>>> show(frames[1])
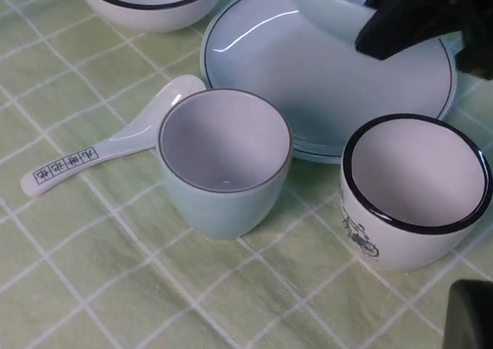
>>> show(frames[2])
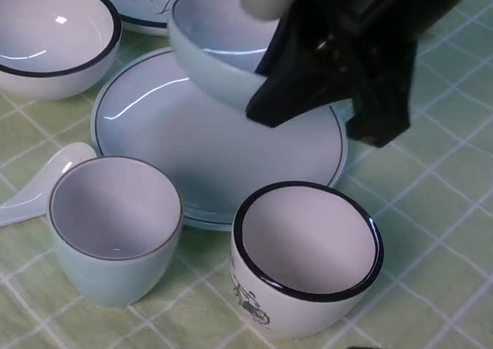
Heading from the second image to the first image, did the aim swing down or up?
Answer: down
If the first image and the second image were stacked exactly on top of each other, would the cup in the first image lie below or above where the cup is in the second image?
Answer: above
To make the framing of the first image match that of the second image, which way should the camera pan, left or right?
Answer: right
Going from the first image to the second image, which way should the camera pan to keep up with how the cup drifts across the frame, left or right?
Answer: left
